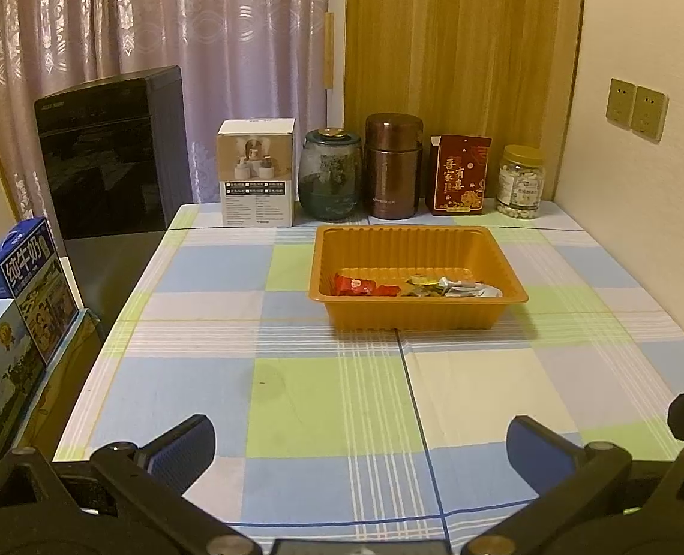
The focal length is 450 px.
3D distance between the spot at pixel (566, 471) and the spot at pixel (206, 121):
71 inches
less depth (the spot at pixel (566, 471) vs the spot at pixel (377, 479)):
the spot at pixel (566, 471)
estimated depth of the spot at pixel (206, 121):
65 inches
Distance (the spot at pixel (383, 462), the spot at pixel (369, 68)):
28 inches
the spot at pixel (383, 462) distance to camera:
16 inches
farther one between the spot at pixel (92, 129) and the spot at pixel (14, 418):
the spot at pixel (92, 129)
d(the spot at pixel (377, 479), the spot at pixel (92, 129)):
37 inches
